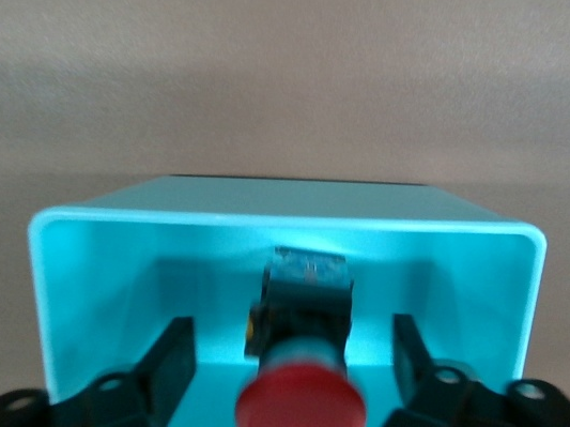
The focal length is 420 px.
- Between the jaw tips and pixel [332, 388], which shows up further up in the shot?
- The jaw tips are further up in the shot.
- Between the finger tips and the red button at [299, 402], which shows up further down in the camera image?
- The red button at [299, 402] is further down in the camera image.
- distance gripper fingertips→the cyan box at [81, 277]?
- 7.9 cm, roughly.
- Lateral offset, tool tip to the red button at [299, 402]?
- 0.5 cm right.
